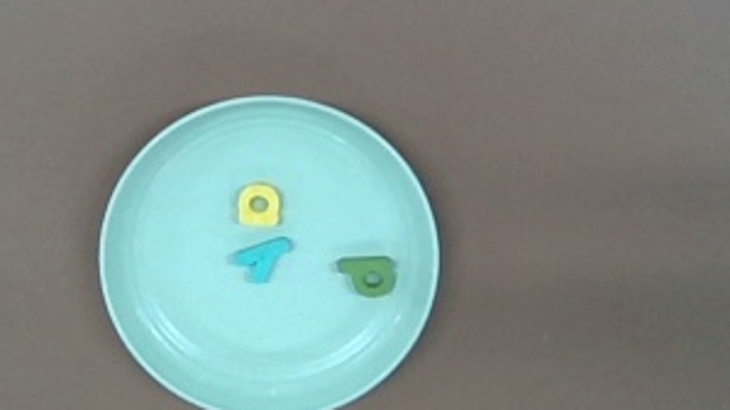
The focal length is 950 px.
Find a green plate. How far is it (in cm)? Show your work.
Location: (267, 316)
Edge pixels: (101, 258), (438, 258)
Span in pixels = 438 − 101 = 337 px
Actual span ≈ 19.9 cm
Depth = focal length × actual span ÷ span in pixels = 950 × 19.9 ÷ 337 = 56.1 cm
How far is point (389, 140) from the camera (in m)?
0.565
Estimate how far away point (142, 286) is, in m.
0.571
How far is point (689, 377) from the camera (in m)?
0.587
